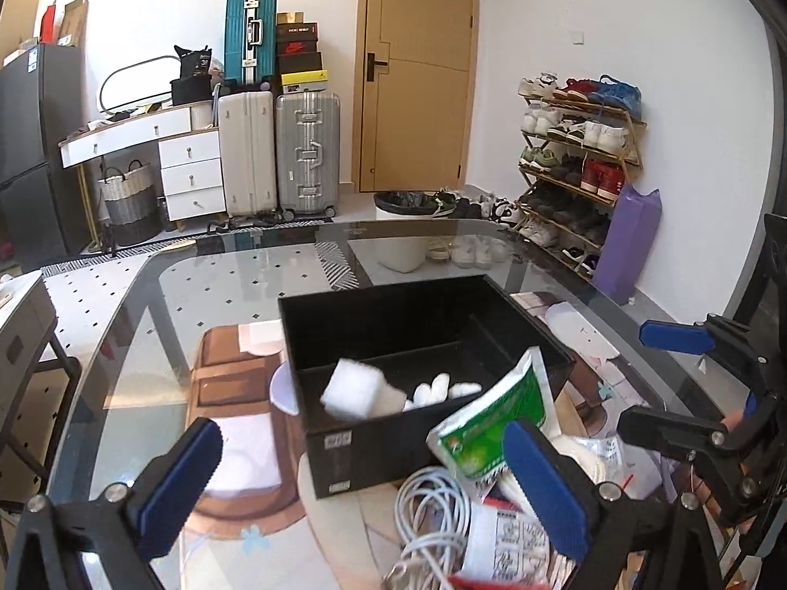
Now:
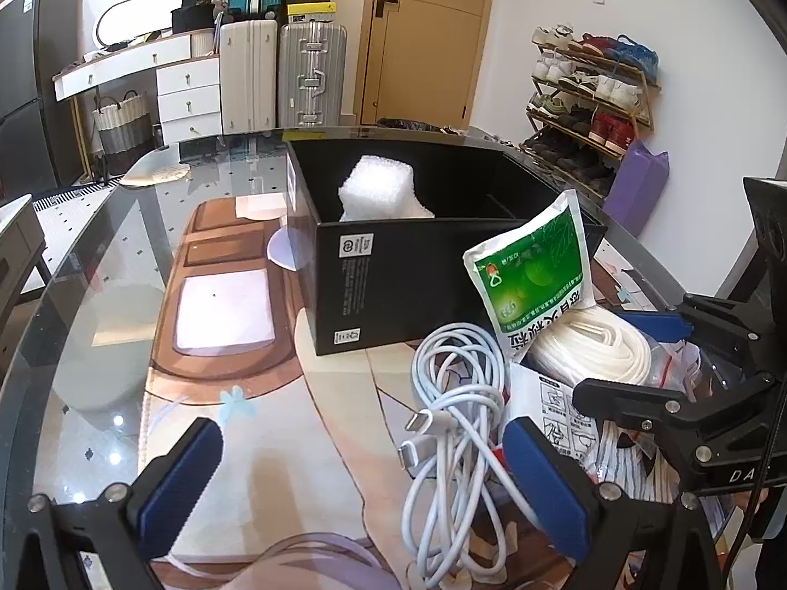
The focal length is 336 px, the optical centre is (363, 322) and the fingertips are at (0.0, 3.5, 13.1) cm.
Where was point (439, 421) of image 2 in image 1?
[411, 567]
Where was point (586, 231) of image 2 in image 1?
[550, 375]
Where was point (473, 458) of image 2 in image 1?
[437, 586]
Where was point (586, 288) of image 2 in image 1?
[549, 426]
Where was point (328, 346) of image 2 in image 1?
[325, 493]
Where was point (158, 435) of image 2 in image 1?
[194, 561]
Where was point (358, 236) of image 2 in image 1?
[339, 434]
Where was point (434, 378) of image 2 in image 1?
[412, 517]
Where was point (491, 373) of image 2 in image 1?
[458, 515]
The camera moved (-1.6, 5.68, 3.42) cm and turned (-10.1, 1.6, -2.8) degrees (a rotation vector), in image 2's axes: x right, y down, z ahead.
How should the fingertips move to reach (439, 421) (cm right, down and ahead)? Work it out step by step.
Match in image 1: (411, 567)
Lens distortion: too large to triangulate
Depth by eye ≈ 11.4 cm
Right of the camera ≈ 2.7 cm
Down from the camera ≈ 3.5 cm
From the fingertips = (right, down, depth) - fingertips = (2.7, 3.5, 11.4) - (0.0, 3.5, 13.1) = (2.7, 0.0, -1.7) cm
If I closed now, would that point be between the fingertips? maybe
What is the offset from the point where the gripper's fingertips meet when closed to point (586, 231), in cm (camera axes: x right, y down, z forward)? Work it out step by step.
Match in image 1: (550, 375)
Lens distortion: too large to triangulate
Depth by eye ≈ 15.8 cm
Right of the camera ≈ 12.9 cm
Down from the camera ≈ -5.3 cm
From the fingertips = (right, down, depth) - fingertips = (12.9, -5.3, 15.8) - (0.0, 3.5, 13.1) = (12.9, -8.8, 2.7) cm
If I closed now, would that point be between the fingertips? no
